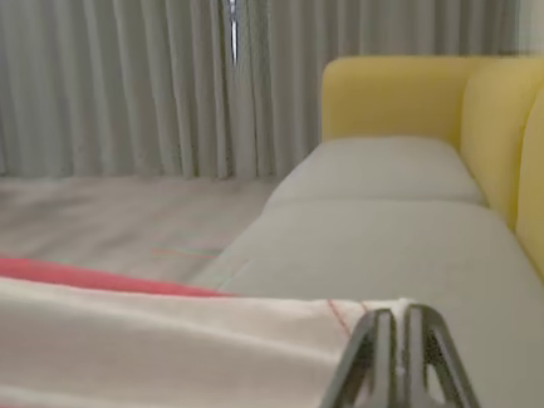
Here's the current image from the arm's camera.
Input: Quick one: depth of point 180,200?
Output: 121.7 in
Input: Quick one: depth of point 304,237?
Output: 42.6 in
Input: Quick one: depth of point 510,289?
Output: 32.4 in
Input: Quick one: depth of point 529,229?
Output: 46.2 in
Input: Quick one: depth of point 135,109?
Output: 145.8 in
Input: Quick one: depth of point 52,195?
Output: 130.2 in
